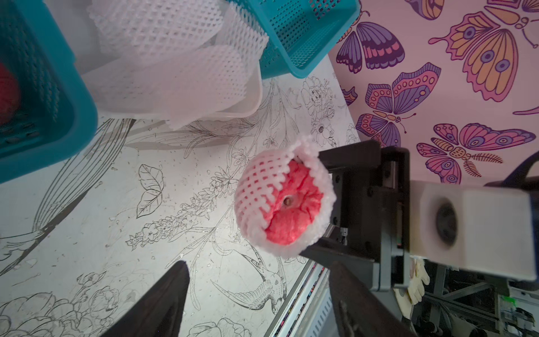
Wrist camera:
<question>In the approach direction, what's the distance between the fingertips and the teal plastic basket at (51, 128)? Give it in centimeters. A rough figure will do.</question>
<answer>Still 13 centimeters.</answer>
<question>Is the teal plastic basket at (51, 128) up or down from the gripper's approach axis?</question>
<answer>Shift up.</answer>
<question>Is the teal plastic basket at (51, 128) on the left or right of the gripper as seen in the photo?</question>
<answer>Should be left.</answer>
